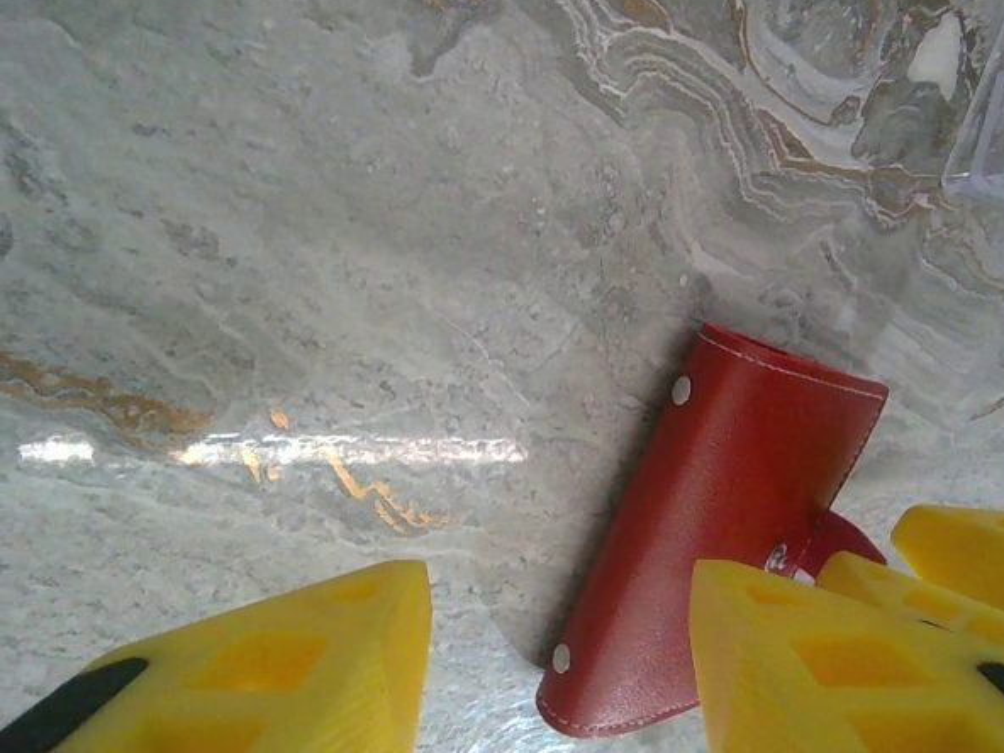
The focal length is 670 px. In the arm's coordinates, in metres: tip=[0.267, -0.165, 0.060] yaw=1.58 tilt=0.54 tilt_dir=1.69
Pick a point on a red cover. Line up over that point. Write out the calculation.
Red cover: pixel (755, 446)
Where the gripper would land: (433, 443)
Gap right in the image: about 0.067 m
Gap up in the image: about -0.011 m
Image right, in the arm's axes = (cos(yaw), sin(yaw)) = (cos(1.58), sin(1.58)) = (-0.009, 1.000)
Image up, in the arm's axes = (-sin(yaw), cos(yaw)) = (-1.000, -0.009)
Move = gap right * image right + gap up * image up = 0.067 * (-0.009, 1.000) + (-0.011) * (-1.000, -0.009) = (0.010, 0.067) m
New position = tip + move = (0.267, -0.165) + (0.010, 0.067) = (0.277, -0.098) m
Length of the move = sqrt(0.010^2 + 0.067^2) = 0.068 m
Lined up already (within 0.02 m)? 0.068 >= 0.02, so no
